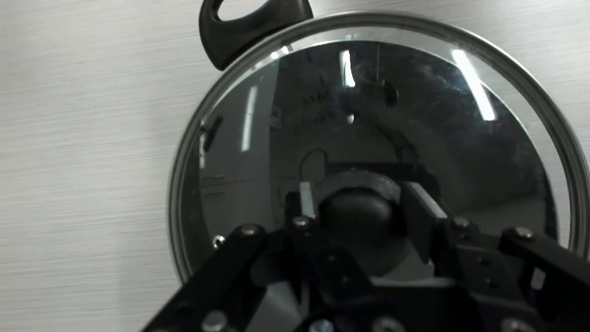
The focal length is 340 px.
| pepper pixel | no pepper visible |
